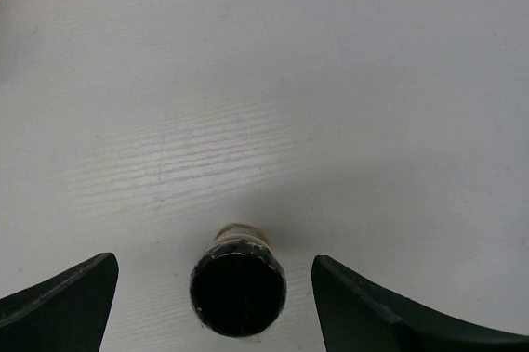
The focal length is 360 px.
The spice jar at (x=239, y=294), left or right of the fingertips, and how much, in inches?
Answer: 0.4 inches right, roughly.
